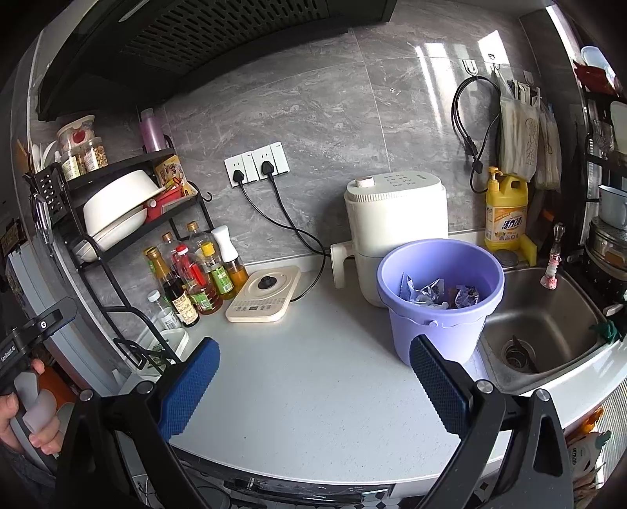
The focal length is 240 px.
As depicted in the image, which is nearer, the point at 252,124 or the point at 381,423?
the point at 381,423

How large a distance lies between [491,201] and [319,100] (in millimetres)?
513

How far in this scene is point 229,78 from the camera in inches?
18.65

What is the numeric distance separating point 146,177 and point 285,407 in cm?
53.6

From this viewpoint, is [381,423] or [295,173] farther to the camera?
[295,173]

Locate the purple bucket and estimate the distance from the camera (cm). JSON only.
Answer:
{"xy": [439, 313], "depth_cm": 24.4}

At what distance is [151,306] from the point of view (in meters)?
0.598

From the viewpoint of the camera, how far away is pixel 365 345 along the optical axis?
44.1cm

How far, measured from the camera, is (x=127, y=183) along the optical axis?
0.344 meters

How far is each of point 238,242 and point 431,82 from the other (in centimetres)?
73.9

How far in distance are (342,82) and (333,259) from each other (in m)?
0.447

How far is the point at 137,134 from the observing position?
21.07 inches

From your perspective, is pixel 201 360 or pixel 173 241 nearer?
pixel 201 360

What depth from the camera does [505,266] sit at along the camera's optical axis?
484 mm

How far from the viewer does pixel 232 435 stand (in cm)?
32.2

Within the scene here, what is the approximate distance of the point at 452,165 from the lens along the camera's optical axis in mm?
523

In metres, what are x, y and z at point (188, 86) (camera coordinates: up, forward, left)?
(0.538, 0.483, 0.369)

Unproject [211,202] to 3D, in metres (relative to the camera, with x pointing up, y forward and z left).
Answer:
(0.205, 0.677, 0.315)

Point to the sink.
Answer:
[549,325]
